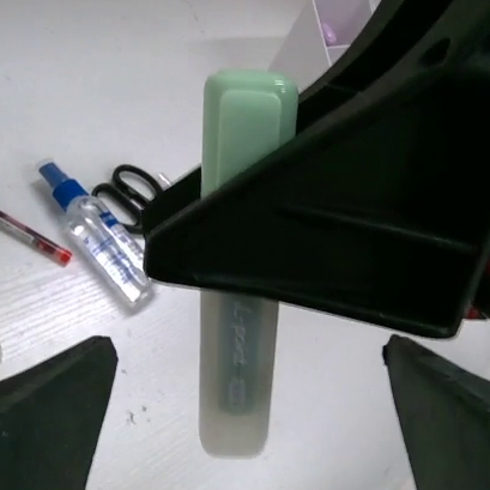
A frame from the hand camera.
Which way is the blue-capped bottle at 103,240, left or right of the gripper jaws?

left

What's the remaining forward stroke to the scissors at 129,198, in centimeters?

23.5 cm

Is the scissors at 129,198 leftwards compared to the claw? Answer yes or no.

yes

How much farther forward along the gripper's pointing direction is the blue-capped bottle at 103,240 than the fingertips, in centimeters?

17.5 cm

